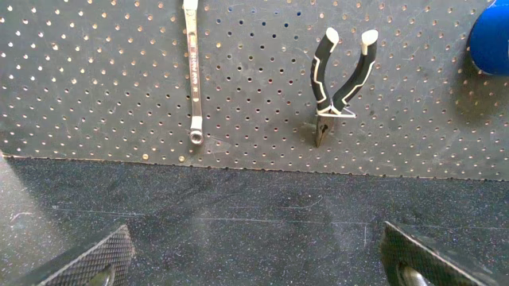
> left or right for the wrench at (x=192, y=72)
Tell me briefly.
The answer is left.
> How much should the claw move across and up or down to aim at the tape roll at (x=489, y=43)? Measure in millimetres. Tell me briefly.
251 millimeters right and 47 millimeters up, then it's aligned.
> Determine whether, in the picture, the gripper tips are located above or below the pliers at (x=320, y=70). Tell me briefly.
The gripper tips appear below the pliers at (x=320, y=70) in the picture.
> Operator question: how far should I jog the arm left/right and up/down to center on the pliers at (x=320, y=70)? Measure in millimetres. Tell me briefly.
I'd say 60 millimeters right and 24 millimeters up.
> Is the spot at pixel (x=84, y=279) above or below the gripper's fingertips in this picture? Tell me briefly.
In the picture, the spot at pixel (x=84, y=279) is below the gripper's fingertips.
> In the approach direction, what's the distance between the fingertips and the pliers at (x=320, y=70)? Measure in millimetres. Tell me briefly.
I'd say 202 millimeters.
